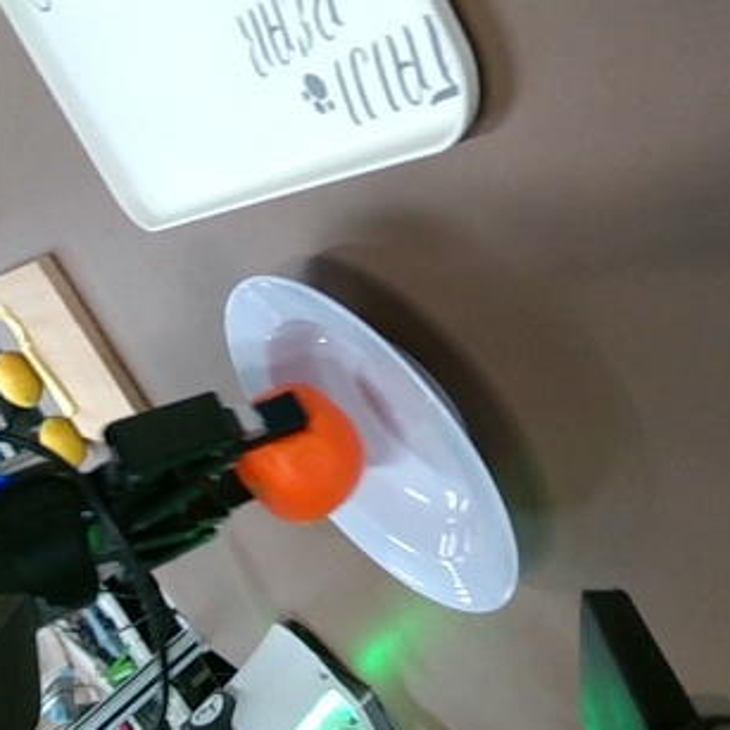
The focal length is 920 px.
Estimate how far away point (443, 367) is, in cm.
45.6
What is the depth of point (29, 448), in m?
0.50
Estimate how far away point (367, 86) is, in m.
0.37
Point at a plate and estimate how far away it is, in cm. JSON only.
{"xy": [426, 514], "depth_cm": 52.8}
